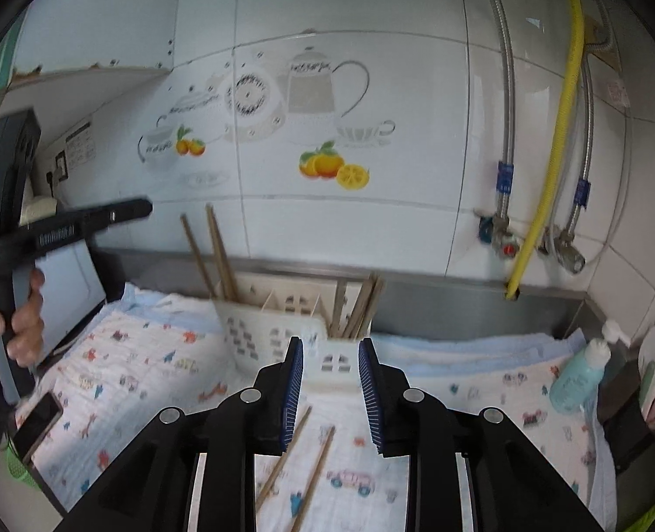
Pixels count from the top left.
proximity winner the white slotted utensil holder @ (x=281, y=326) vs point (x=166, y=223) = white slotted utensil holder @ (x=281, y=326)
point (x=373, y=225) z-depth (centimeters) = 39.0
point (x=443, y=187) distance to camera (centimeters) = 34.0
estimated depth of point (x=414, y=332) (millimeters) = 432
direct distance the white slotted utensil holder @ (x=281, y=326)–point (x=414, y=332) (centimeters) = 24.7
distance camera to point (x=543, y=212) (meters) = 0.289
